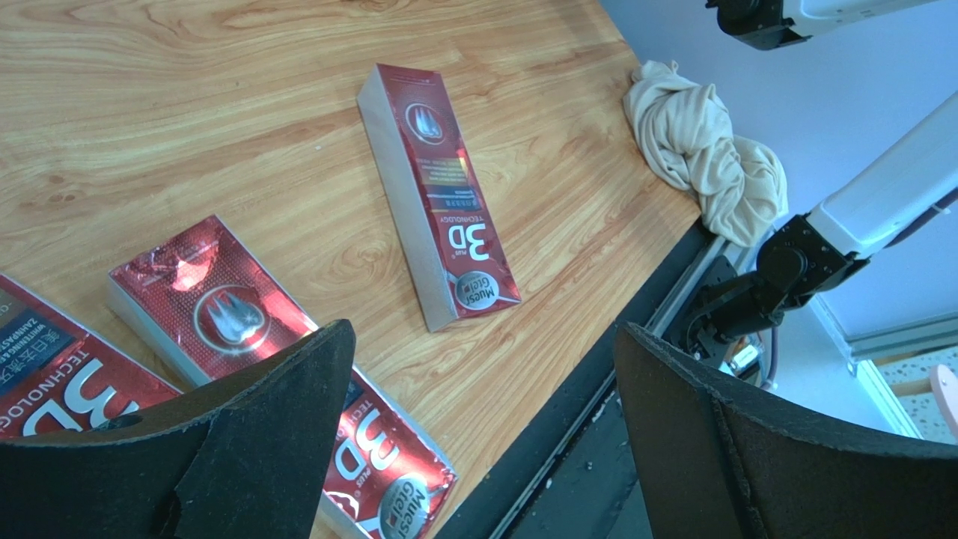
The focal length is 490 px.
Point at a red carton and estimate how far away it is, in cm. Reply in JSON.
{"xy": [460, 270], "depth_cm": 32.5}
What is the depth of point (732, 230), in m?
0.654
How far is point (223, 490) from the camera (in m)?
0.075
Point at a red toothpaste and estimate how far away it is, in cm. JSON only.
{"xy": [75, 384], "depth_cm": 19.3}
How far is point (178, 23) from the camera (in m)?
0.316
